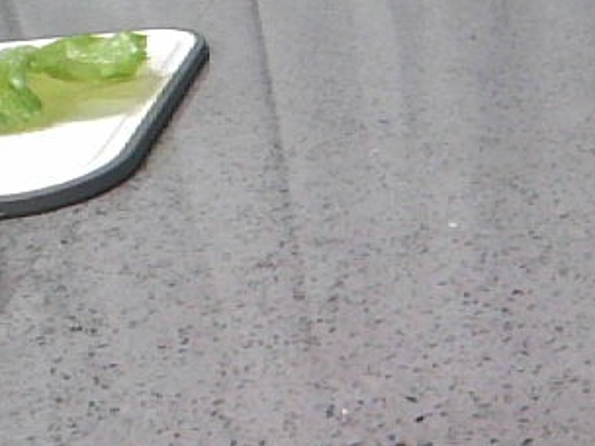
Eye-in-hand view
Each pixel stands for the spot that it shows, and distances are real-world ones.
**Length of the straight line joining pixel x=363, y=186 and pixel x=175, y=188? Round it.**
About 8 cm, straight-line.

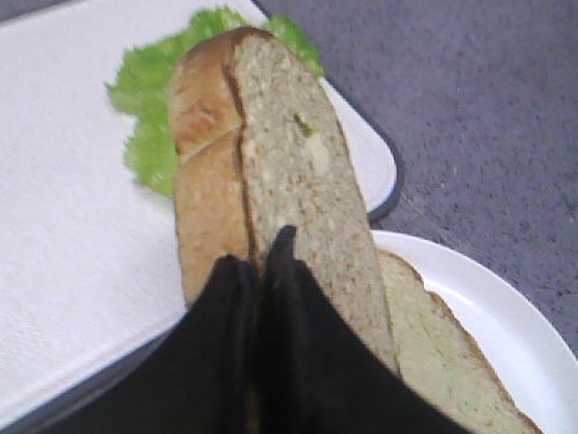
**Length of the straight line joining pixel x=106, y=98 and pixel x=434, y=300? Round it.**
About 23 cm, straight-line.

